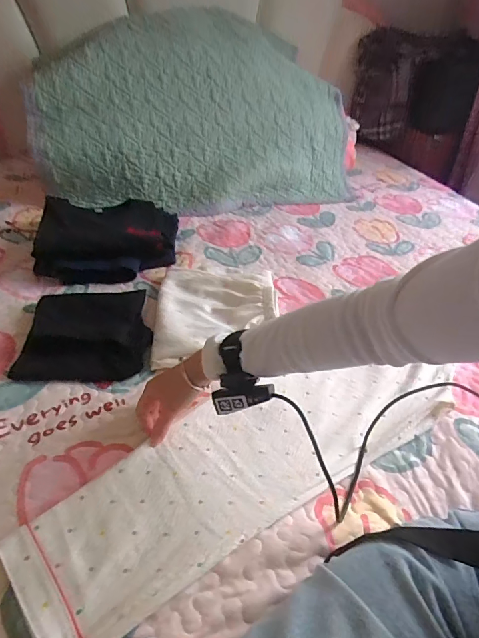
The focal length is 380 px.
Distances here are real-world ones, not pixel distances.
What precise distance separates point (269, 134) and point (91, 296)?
691mm

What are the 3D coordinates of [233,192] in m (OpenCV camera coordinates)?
(-0.015, -0.350, 1.049)

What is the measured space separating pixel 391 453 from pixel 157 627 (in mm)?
342

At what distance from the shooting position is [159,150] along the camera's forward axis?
98.6 cm

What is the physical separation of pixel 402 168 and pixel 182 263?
1.056 meters

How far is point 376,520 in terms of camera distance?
1.483ft

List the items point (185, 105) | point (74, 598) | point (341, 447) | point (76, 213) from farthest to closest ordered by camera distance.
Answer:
point (185, 105)
point (76, 213)
point (341, 447)
point (74, 598)

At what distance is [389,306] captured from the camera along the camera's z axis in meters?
0.320

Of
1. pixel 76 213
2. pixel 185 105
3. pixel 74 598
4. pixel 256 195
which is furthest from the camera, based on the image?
pixel 256 195

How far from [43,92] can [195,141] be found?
37.6 cm

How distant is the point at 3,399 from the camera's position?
54.7 centimetres

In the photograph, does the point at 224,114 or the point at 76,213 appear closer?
the point at 76,213

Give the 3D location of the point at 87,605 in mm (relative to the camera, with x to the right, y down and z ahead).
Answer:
(-147, 276, 365)

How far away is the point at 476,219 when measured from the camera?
111.3cm

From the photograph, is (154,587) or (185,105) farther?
(185,105)

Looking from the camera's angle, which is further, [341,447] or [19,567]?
[341,447]

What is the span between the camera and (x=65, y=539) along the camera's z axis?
1.328 ft

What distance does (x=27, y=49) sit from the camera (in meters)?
1.192

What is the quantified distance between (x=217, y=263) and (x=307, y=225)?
31.6 centimetres

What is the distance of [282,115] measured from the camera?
41.85 inches

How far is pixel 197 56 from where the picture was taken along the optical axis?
0.984 metres

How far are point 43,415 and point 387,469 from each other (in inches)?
18.78

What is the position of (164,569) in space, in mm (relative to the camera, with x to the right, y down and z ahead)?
(-77, 258, 390)
